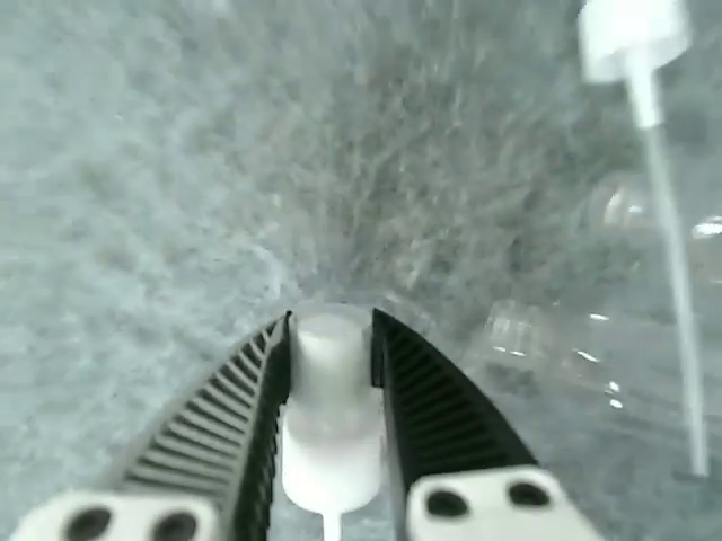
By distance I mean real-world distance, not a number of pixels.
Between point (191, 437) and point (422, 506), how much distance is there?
0.04m

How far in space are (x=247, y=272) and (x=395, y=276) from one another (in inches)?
1.77

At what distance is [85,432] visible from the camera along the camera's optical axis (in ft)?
0.56

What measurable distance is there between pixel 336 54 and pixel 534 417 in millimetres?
123

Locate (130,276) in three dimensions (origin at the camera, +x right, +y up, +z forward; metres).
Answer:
(-0.071, -0.001, 0.158)

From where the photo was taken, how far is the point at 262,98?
142mm

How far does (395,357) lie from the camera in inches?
4.56

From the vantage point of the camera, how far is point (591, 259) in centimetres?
14.8

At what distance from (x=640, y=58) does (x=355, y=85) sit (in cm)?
7.3

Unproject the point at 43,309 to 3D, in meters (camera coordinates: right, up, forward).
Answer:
(-0.100, -0.011, 0.163)

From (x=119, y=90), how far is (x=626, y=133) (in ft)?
0.46

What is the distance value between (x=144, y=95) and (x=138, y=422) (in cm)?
10.4

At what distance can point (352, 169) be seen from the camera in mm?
145

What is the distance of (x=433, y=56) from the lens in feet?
0.45

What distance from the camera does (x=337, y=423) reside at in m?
0.13

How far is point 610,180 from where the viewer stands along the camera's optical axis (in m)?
0.14

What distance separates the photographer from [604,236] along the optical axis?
0.15 metres

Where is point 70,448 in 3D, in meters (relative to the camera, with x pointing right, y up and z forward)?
(-0.098, -0.059, 0.174)
